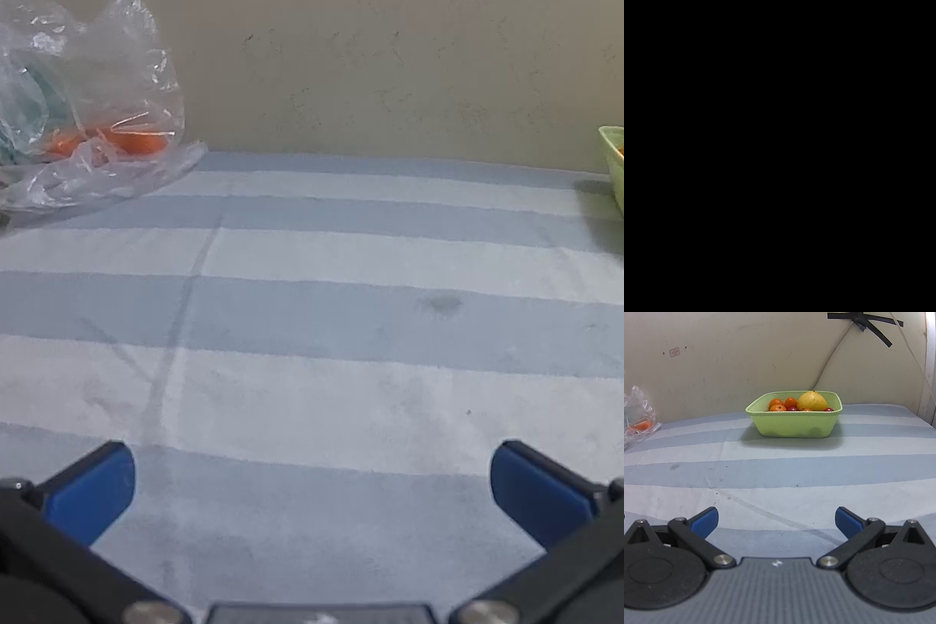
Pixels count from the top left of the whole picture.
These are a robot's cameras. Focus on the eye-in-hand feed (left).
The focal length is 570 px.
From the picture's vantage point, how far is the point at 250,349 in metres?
0.270

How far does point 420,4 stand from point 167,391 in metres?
0.393

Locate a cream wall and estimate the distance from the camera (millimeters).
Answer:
[385,19], 451 millimeters

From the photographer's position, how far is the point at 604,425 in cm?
21.8

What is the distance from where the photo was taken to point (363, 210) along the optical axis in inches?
15.66

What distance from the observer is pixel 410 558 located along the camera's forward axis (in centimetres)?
17.7

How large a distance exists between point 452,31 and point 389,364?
13.60 inches

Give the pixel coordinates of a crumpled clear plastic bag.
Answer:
[55, 95]

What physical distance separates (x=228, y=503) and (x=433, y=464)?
0.079 metres

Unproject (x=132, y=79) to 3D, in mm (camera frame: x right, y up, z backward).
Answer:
(-158, 204, -453)

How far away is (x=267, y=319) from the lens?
0.952 feet

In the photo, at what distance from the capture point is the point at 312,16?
1.495ft

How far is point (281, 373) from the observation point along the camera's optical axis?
0.841ft

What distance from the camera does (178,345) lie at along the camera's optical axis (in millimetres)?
275

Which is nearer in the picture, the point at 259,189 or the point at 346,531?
the point at 346,531

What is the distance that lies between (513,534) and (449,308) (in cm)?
13.8

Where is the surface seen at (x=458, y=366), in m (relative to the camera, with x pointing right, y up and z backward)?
(0.068, -0.025, -0.255)

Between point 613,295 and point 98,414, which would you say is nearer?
point 98,414

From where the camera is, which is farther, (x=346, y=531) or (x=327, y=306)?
(x=327, y=306)
